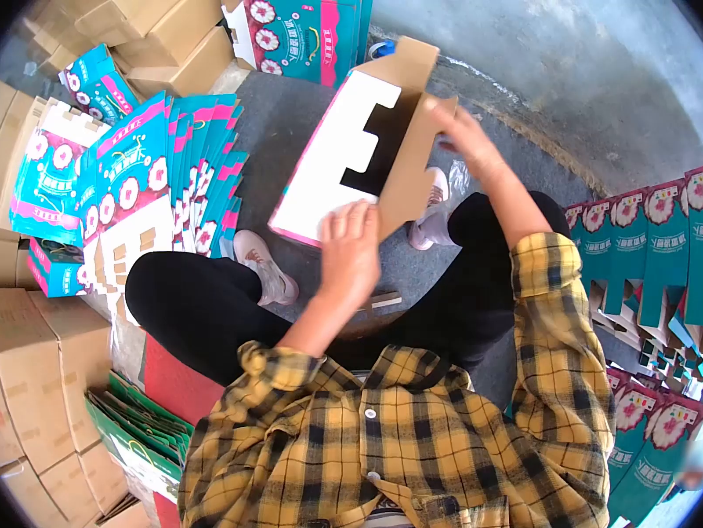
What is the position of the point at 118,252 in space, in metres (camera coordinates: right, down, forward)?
(-0.670, -0.030, 0.557)

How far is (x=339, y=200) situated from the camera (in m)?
0.38

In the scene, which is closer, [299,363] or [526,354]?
[526,354]

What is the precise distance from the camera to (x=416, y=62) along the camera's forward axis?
348mm

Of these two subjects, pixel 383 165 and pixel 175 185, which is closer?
pixel 383 165

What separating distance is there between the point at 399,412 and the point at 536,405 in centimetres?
15.0

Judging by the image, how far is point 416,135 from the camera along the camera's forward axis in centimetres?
35.3

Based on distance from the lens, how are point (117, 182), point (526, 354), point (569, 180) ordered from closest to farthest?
1. point (526, 354)
2. point (117, 182)
3. point (569, 180)

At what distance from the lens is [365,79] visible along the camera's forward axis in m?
0.40

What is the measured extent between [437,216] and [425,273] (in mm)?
216

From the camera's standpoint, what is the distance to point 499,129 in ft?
2.51

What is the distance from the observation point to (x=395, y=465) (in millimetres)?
198

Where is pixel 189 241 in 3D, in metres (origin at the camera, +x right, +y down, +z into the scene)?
(-0.414, -0.057, 0.596)

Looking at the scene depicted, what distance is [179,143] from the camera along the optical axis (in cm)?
56.7

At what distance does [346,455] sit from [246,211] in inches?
27.94

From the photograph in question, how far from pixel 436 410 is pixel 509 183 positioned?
0.26m

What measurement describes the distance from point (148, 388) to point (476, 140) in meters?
1.18

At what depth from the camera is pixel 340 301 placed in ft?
1.07

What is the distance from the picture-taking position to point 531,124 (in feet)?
2.29

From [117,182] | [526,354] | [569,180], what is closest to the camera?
[526,354]

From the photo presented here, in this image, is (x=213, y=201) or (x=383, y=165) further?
(x=213, y=201)

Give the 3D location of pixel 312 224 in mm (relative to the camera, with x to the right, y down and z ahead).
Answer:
(-56, -55, 379)

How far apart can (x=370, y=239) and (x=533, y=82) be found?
29.29 inches
